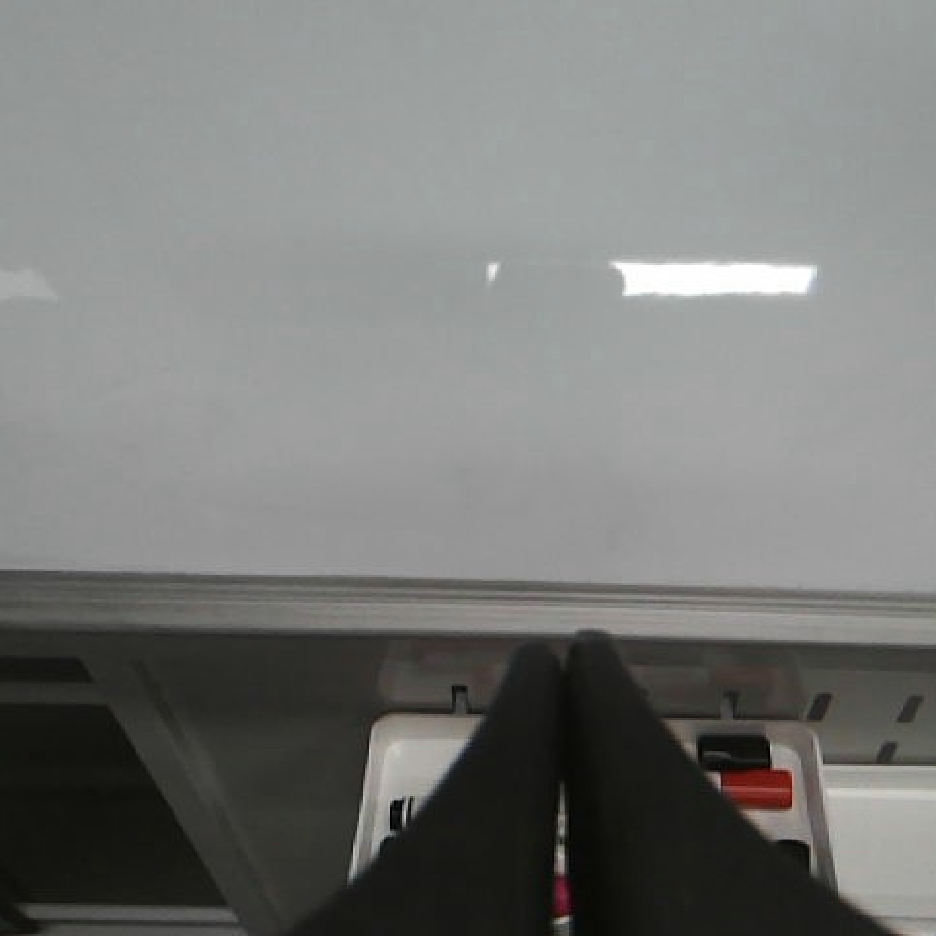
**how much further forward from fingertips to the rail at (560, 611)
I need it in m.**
Something like 0.171 meters.

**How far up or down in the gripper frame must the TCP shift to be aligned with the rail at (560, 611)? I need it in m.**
It's 0.087 meters down in the gripper's frame.

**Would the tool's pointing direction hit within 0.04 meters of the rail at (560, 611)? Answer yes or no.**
No.

